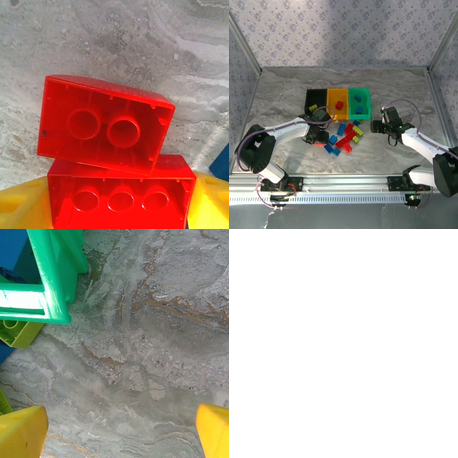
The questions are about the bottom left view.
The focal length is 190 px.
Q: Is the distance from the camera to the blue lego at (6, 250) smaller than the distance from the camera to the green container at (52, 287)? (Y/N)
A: N
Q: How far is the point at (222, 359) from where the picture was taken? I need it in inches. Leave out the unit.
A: 5.4
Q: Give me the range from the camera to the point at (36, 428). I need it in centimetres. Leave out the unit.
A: 8.4
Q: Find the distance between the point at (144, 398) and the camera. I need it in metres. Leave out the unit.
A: 0.143
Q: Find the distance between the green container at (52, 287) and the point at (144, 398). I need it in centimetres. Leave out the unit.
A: 10.2
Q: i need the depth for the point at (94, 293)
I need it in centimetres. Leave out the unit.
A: 16.5
